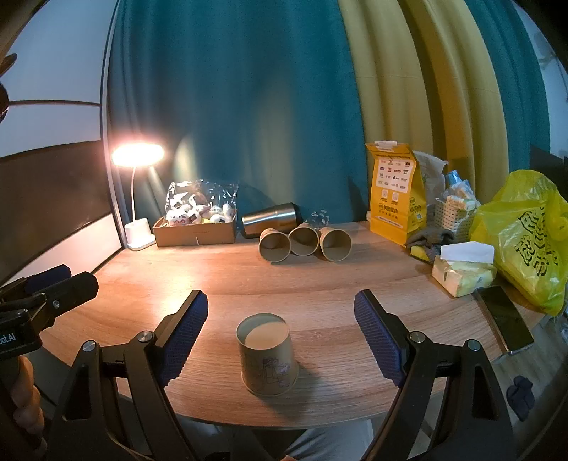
Need the closer of the lit desk lamp at 137,156 and point 254,162 to the camera.
lit desk lamp at 137,156
For this image, is the camera closer to the yellow bag at 396,193 or not, when compared with the spot at 272,218? Write 1 for yes and 0 for no.
1
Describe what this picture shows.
A black two-fingered gripper is open around a cylindrical cup-like object on a wooden table, with more cylinders, a lamp, bags and other items behind it in front of teal and yellow curtains.
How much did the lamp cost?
The photo doesn't show the lamp's price, so I can't tell.
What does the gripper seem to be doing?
Probably reaching to grasp something on the table.
